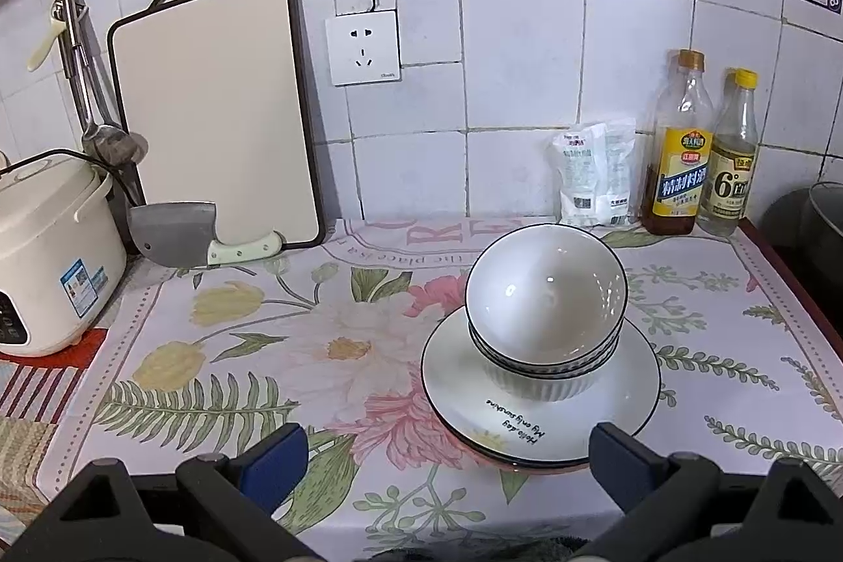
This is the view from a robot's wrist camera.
If the rice cooker were nudged toward the picture's centre line, which way would it travel, right or left?
=> right
Were the rice cooker exchanged with an item placed at the very middle of the picture, in which direction, left or right, would the item be carried?
=> left
